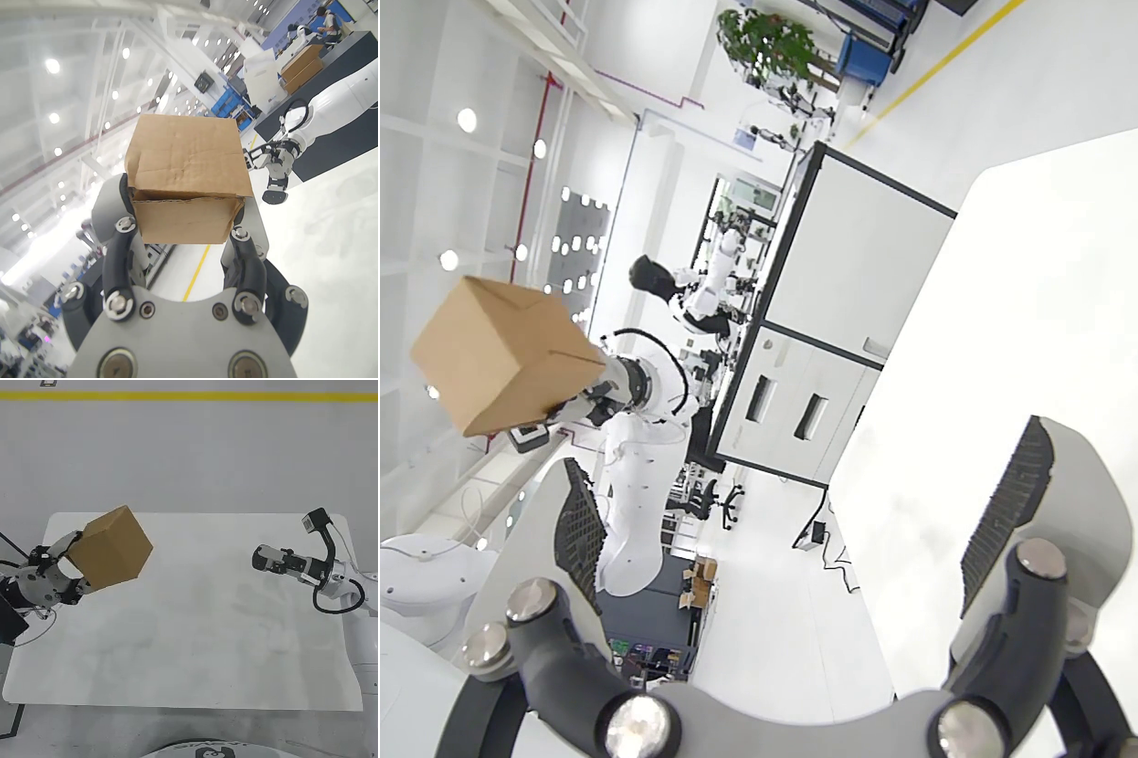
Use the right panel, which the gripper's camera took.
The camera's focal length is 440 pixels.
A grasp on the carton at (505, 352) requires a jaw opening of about 11 centimeters.
